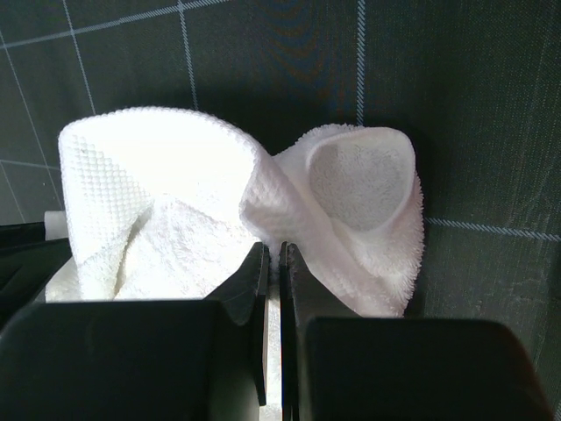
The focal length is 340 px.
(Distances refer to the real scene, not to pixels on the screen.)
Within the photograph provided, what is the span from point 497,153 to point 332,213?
76mm

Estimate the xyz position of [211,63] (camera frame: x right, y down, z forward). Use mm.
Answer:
(-40, -83, 194)

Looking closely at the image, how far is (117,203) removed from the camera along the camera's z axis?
9.30 inches

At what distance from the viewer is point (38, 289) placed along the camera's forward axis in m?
0.267

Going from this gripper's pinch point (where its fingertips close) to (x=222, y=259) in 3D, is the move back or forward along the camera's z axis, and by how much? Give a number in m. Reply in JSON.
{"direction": "forward", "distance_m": 0.051}

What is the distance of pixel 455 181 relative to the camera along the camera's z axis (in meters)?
0.153

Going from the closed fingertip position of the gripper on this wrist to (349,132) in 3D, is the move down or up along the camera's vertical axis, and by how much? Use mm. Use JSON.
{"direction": "up", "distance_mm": 55}

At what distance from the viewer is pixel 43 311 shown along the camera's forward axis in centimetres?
3.4

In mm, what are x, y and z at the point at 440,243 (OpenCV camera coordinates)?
(78, 16, 167)

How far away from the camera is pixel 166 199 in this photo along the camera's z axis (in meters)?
0.230

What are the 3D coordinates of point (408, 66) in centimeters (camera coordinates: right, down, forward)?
(5.4, -6.1, 14.5)

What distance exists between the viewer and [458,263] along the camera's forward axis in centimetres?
16.6

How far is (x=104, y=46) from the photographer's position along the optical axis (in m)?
0.233

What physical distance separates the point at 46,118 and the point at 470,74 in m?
0.332

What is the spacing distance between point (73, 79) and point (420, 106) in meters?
0.256

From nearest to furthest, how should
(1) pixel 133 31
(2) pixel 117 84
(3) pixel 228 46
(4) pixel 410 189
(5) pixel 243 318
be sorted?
1. (5) pixel 243 318
2. (4) pixel 410 189
3. (3) pixel 228 46
4. (1) pixel 133 31
5. (2) pixel 117 84

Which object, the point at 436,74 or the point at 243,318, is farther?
the point at 436,74

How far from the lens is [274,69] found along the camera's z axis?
176 millimetres

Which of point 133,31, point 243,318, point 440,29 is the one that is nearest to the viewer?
point 243,318

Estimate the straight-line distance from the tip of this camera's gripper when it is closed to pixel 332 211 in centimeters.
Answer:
4.2

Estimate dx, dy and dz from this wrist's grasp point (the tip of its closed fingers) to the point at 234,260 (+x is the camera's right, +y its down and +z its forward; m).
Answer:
(-0.024, 0.010, 0.046)

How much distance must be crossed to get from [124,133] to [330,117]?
0.426 ft

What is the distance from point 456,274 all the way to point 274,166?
0.345ft

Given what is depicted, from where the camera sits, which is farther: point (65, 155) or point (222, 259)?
point (65, 155)

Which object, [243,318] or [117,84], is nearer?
[243,318]

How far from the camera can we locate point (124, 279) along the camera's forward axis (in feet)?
0.806

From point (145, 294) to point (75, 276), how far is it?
2.72 inches
